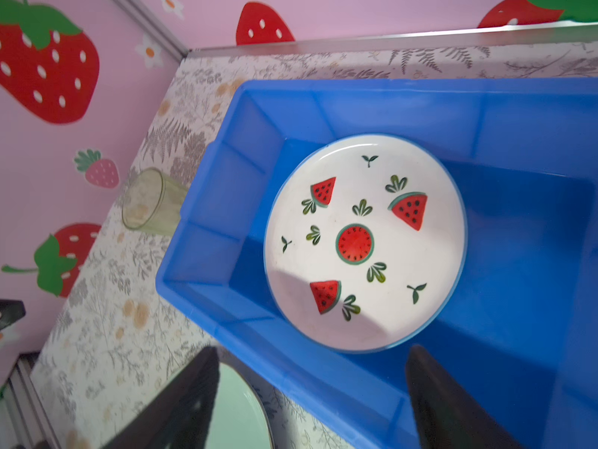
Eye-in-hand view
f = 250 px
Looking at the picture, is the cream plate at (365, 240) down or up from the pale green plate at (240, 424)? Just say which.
up
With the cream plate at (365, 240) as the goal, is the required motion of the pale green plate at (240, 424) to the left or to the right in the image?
right
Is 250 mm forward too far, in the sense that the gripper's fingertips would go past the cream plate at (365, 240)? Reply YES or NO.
YES
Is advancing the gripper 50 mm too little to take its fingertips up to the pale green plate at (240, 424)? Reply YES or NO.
YES
